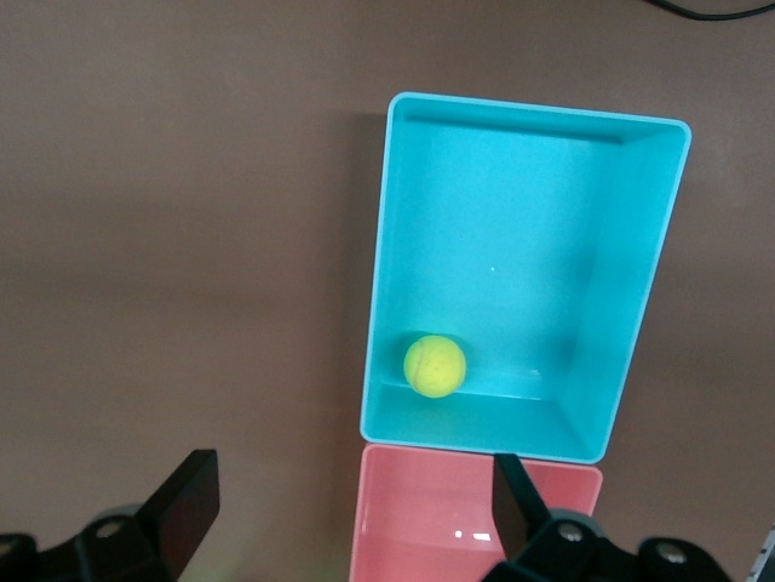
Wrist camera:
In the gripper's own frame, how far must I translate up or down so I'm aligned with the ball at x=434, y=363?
49 mm down.
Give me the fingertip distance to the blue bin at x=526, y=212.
About 383 mm.
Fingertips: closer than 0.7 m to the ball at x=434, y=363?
Yes.
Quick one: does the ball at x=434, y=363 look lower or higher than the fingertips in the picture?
Higher.
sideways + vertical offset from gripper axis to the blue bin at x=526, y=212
154 mm to the right, 105 mm up.
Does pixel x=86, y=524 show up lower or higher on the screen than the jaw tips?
Lower.
